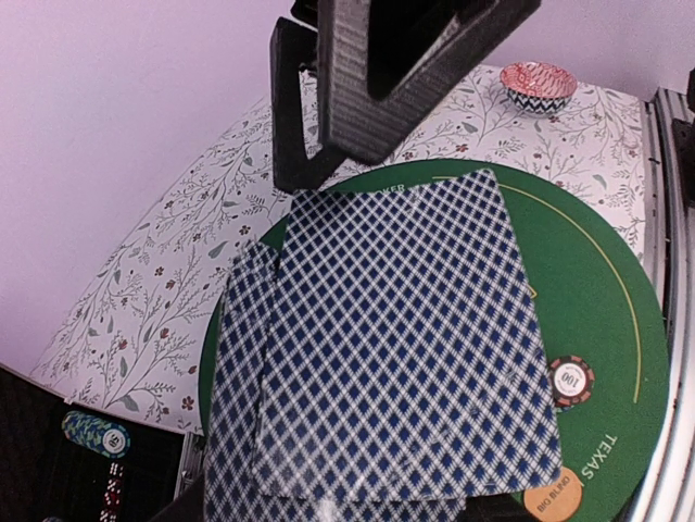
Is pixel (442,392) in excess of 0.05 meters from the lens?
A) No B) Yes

B)

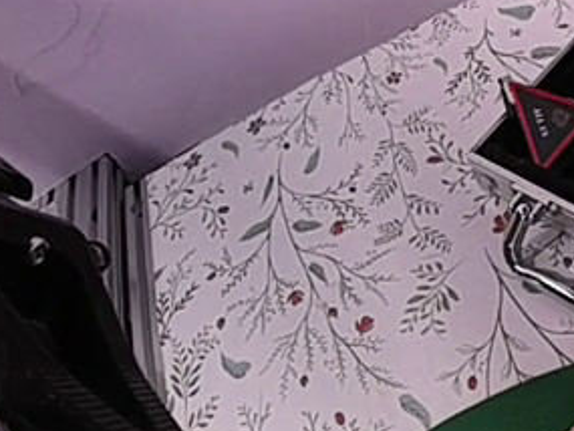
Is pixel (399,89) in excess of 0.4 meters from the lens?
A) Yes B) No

A)

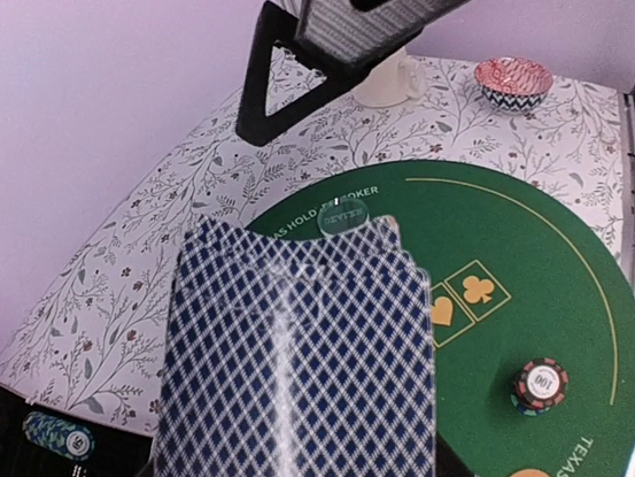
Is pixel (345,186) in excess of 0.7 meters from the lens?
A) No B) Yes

A)

